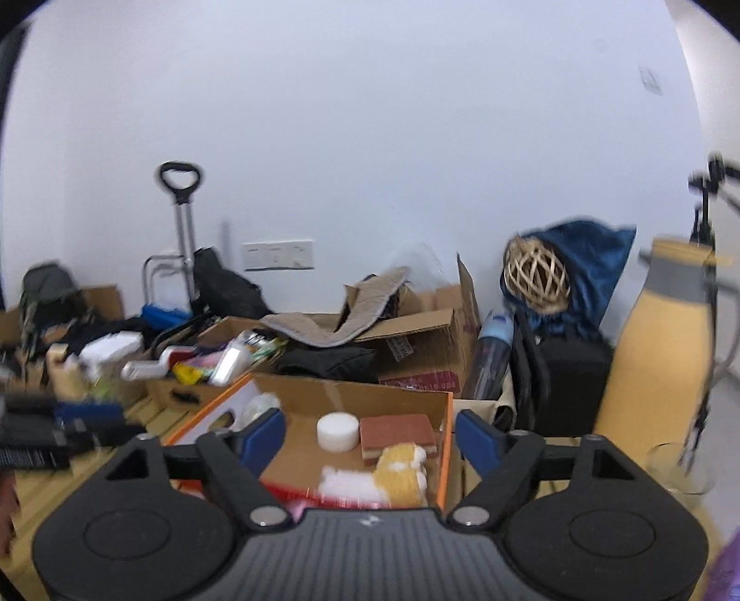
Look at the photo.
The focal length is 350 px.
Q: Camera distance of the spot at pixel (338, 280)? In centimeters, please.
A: about 105.8 centimeters
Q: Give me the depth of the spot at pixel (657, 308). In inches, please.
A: about 10.8 inches
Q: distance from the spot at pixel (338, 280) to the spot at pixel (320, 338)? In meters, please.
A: about 0.446 meters
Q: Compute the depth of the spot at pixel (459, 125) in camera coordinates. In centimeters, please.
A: about 87.5 centimeters
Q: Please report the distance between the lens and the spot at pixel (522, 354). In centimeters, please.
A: about 54.3 centimeters
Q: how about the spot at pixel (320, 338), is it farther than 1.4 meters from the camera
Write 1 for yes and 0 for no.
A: 0
